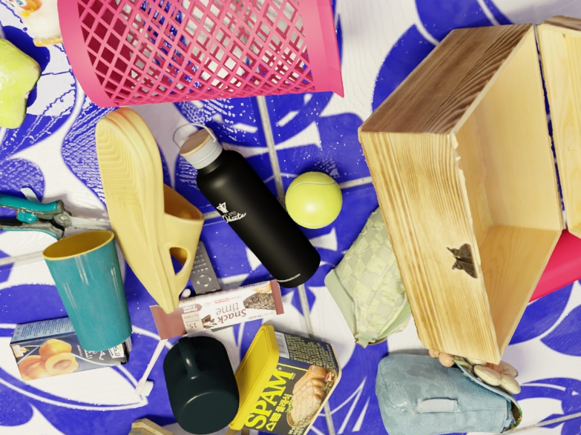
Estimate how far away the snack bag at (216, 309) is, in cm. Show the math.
Edge pixels: (154, 322), (281, 296)
Actual size across the line of sight ~ 16.0 cm
Apparent size = sqrt((281 - 154)**2 + (322 - 296)**2) = 130 px
Focal length ~ 680 px
Distance = focal length * actual size / apparent size = 680 * 16.0 / 130 = 83.7 cm
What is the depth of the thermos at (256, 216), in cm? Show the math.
Edge pixels: (182, 126), (309, 278)
Actual size across the line of sight ~ 22.5 cm
Apparent size = sqrt((309 - 182)**2 + (278 - 126)**2) = 198 px
Distance = focal length * actual size / apparent size = 680 * 22.5 / 198 = 77.3 cm
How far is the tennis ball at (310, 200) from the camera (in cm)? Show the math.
Edge pixels: (313, 171), (313, 229)
Actual size across the line of sight ~ 6.6 cm
Apparent size = 229 - 171 = 58 px
Distance = focal length * actual size / apparent size = 680 * 6.6 / 58 = 77.4 cm
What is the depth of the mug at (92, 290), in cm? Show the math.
Edge pixels: (74, 234), (120, 344)
Actual size across the line of sight ~ 13.3 cm
Apparent size = sqrt((120 - 74)**2 + (344 - 234)**2) = 119 px
Distance = focal length * actual size / apparent size = 680 * 13.3 / 119 = 76.0 cm
